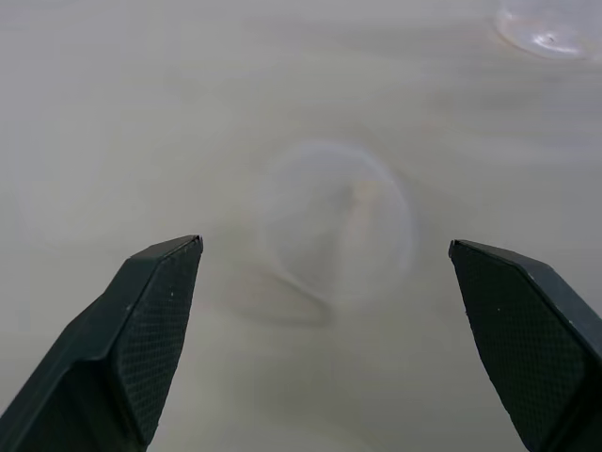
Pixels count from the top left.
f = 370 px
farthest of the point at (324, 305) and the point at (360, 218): the point at (360, 218)
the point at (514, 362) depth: 7 cm
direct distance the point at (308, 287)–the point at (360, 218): 4 cm
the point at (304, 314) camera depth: 13 cm
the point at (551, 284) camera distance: 7 cm
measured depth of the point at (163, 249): 8 cm
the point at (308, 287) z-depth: 14 cm
